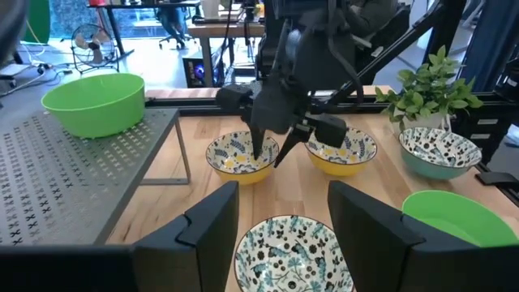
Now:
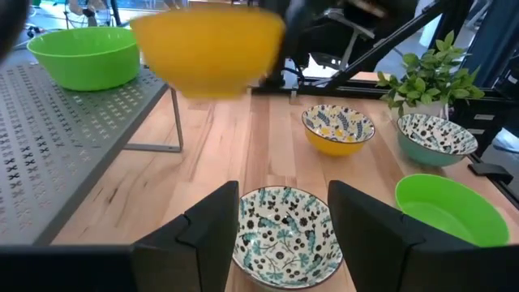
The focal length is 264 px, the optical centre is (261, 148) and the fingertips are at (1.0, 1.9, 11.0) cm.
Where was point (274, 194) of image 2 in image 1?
[282, 223]
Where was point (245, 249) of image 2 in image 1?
[257, 281]
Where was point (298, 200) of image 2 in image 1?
[305, 228]
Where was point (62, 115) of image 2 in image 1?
[76, 164]
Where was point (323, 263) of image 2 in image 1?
[336, 291]
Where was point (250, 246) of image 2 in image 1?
[262, 278]
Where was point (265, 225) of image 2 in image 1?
[275, 255]
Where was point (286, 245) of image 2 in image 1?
[298, 274]
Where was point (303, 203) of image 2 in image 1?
[311, 231]
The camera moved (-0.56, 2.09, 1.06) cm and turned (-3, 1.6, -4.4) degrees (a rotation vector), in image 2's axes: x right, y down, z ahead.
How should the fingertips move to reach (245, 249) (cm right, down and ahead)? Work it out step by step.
Match in image 1: (257, 281)
Lens distortion: small, but the shift is too small to rely on once the turn is undone
Estimated depth ≈ 28.0 cm
Right of the camera = (x − centre x) × depth ÷ focal length = (245 − 261) × 28.0 ÷ 264 = -1.7 cm
Down from the camera = (y − centre y) × depth ÷ focal length = (249 − 148) × 28.0 ÷ 264 = 10.7 cm
From the fingertips = (right, down, depth) − fingertips = (-1.7, 10.7, 28.0) − (1.0, 1.9, 11.0) = (-2.7, 8.8, 17.0) cm
If I closed now, would that point be between the fingertips? no
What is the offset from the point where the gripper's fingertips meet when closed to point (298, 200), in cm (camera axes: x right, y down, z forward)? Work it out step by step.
Match in image 1: (305, 228)
Lens distortion: small
Without the rotation = (305, 228) rotated by (3, -1.6, 4.4) degrees = (291, 216)
Parallax in y = 216 − 200 = 16 px
Pixels from centre = 216 − 148 = 68 px
Depth = (focal length × move down − pixels from centre × move ahead) ÷ parallax = (264 × 2.09 − 68 × 1.06) ÷ 16 = (551.76 − 72.08) ÷ 16 = 479.68 ÷ 16 = 30.0 cm
Right of the camera = (x − centre x) × depth ÷ focal length = (298 − 261) × 30.0 ÷ 264 = 4.2 cm
Down from the camera = (y − centre y) × depth ÷ focal length = (200 − 148) × 30.0 ÷ 264 = 5.9 cm
From the fingertips = (right, down, depth) − fingertips = (4.2, 5.9, 30.0) − (1.0, 1.9, 11.0) = (3.2, 4.0, 19.0) cm
If I closed now, would that point be between the fingertips? no
